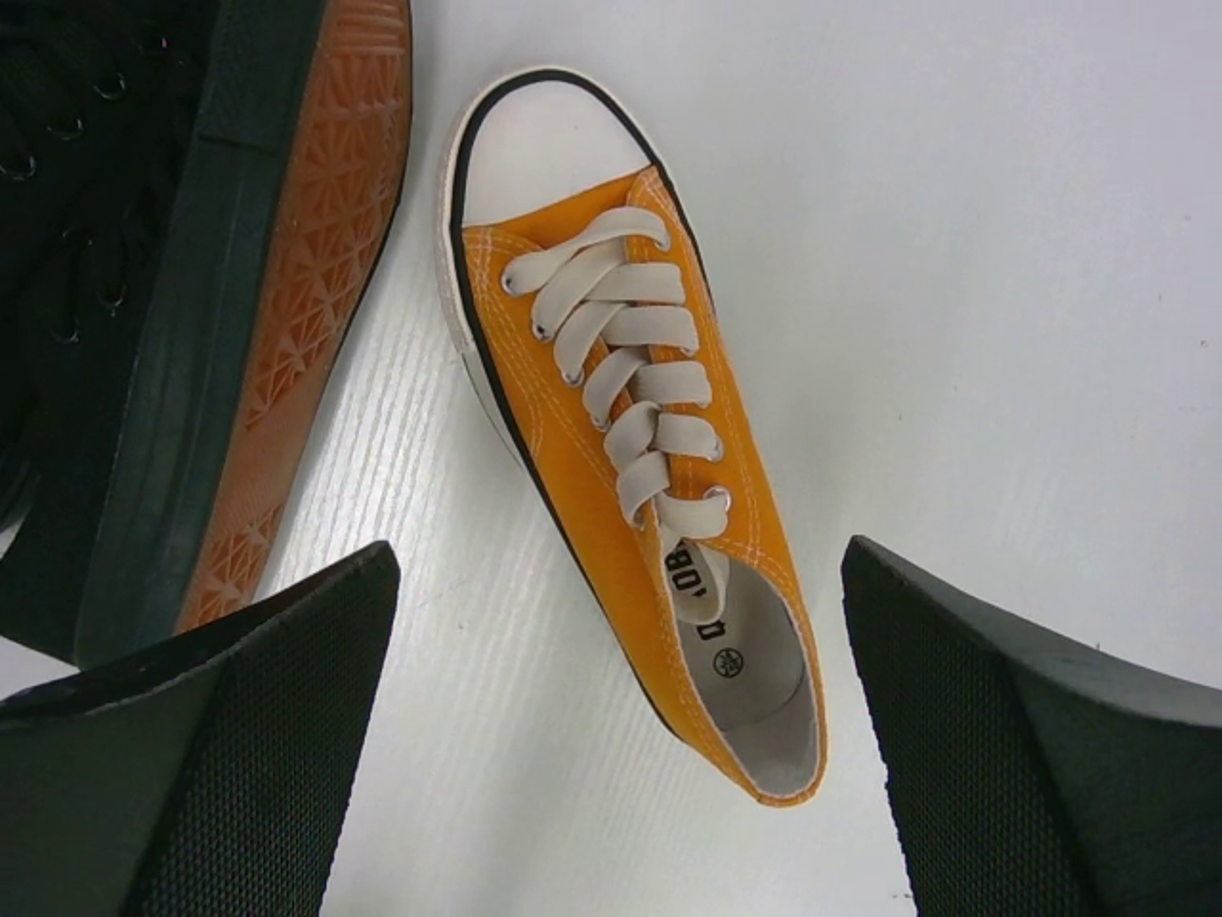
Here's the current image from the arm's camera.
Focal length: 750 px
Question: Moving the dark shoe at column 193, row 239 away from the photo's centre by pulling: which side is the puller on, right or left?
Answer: left

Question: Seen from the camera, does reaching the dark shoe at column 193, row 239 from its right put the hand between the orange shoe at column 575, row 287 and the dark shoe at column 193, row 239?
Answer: yes

